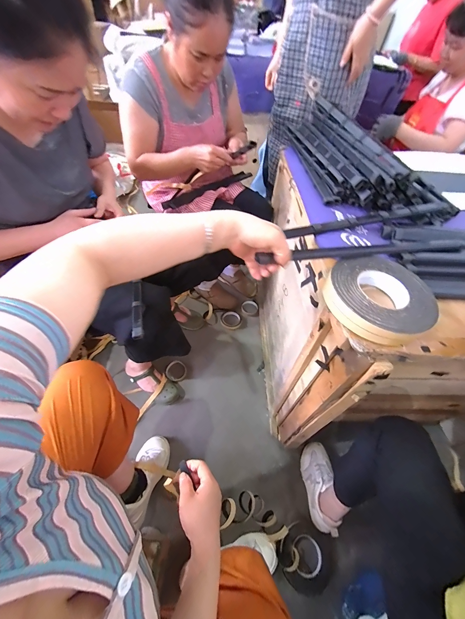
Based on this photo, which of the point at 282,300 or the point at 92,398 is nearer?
the point at 92,398

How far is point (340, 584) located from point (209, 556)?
601 millimetres

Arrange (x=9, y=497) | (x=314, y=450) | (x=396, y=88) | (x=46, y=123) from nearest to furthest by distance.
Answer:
(x=9, y=497) → (x=46, y=123) → (x=314, y=450) → (x=396, y=88)

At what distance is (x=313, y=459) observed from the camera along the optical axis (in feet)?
2.588

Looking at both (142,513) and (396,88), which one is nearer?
(142,513)

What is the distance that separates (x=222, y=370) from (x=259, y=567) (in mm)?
588

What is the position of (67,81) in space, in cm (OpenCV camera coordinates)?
(-27.1, -37.6, 40.7)

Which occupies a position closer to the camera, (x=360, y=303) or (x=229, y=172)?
(x=360, y=303)

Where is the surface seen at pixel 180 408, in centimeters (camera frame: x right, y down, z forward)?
(-19.0, 36.2, 89.9)

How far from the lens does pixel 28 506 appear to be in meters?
0.170

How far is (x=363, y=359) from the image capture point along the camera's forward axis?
37.2cm

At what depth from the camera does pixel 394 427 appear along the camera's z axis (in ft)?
1.725

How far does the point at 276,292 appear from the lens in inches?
35.50

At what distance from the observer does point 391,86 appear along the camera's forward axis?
1.368 m

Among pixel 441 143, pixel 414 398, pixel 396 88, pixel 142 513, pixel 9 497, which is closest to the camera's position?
pixel 9 497

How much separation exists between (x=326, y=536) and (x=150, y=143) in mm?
1336

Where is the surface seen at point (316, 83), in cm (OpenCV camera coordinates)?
(27.9, -75.0, 81.9)

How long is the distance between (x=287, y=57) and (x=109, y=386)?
1.165 m

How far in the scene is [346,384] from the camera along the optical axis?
0.440 metres

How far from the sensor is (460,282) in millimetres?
448

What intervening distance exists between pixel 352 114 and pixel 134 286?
102.8 centimetres

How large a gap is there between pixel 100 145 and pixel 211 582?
1004 mm

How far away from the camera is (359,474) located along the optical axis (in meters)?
0.564
